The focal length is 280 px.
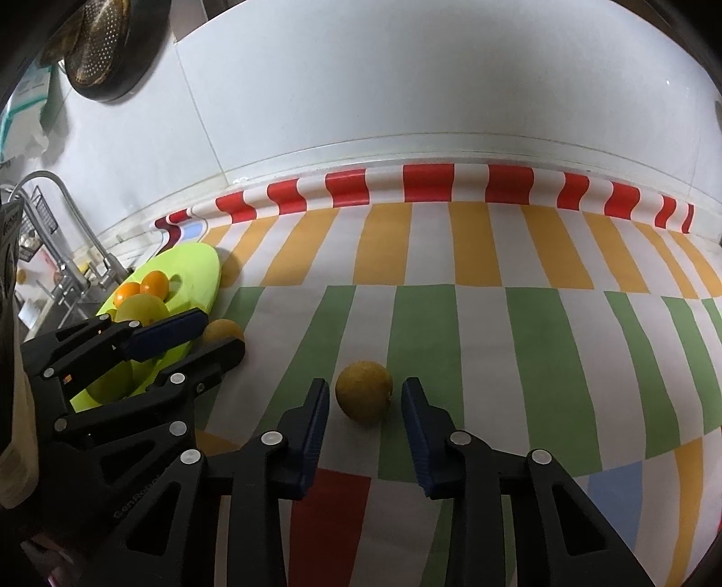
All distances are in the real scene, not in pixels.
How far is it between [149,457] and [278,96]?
0.939 feet

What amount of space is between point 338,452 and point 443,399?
55 mm

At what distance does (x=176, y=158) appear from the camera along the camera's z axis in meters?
0.253

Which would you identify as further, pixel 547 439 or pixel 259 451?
pixel 547 439

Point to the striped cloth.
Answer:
[497,325]

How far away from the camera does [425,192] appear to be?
23.3cm

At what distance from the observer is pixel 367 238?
21.9 cm

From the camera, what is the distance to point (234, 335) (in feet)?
0.508

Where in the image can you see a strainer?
(104, 45)

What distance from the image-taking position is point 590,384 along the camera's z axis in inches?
4.18

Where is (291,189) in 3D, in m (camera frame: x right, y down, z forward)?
(-0.072, -0.120, 0.249)

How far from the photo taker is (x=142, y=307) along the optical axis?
151mm

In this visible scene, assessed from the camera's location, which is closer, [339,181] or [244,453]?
[244,453]

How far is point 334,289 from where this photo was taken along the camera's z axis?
0.613 ft

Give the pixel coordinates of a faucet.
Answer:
(83, 223)

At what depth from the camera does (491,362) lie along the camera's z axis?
0.130 metres

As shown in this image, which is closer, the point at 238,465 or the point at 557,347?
the point at 238,465

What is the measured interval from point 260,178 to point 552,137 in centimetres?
30.3

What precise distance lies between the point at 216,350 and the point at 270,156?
22.3 cm

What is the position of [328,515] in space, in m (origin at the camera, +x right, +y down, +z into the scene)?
(-0.016, 0.089, 0.096)
